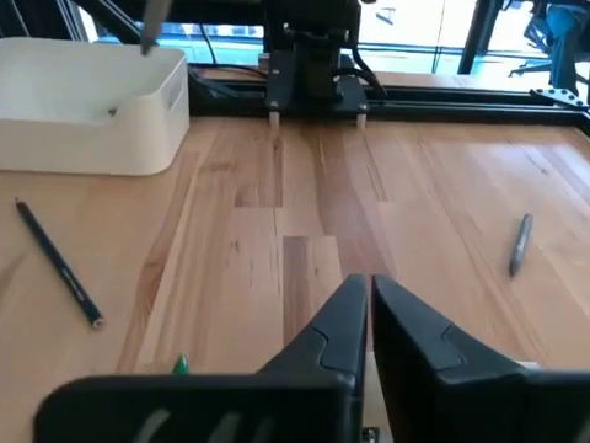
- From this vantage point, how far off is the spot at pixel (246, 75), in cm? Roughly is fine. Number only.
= 58
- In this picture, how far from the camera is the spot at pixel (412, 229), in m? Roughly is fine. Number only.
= 0.35
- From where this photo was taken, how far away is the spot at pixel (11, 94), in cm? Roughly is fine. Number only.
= 45
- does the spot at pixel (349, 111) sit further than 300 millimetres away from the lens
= Yes
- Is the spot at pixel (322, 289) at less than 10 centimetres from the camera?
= No
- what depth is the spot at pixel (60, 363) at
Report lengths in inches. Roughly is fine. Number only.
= 10
